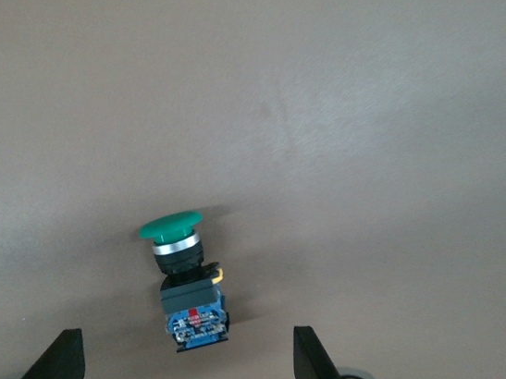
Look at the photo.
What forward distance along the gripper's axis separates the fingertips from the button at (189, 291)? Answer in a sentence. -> Moving straight along its axis, the tool tip reaches the level of the button at (189, 291) after 42 mm.
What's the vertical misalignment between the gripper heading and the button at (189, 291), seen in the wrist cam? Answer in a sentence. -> On the wrist cam picture, the button at (189, 291) is away from where the fingers aim, vertically, by 5 mm up.
